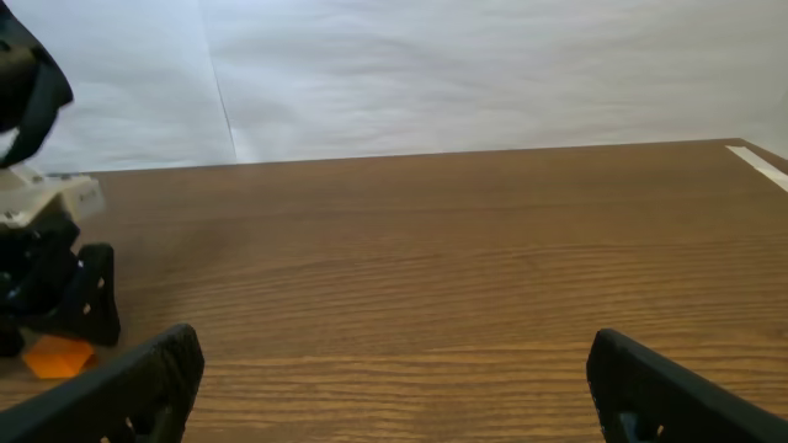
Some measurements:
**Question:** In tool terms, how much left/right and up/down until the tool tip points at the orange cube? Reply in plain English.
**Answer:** Depth aside, aligning with the orange cube needs a move of 253mm to the left and 154mm down.

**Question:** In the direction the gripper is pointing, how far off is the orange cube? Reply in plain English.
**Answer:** The fingertips would draw even with the orange cube after a forward move of 139mm.

